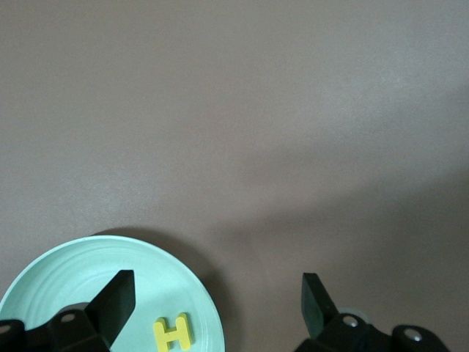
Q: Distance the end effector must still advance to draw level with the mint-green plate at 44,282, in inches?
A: 3.5
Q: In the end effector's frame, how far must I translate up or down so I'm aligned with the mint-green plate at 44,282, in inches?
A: 1.6 down
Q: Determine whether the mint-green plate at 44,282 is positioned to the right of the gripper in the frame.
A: No
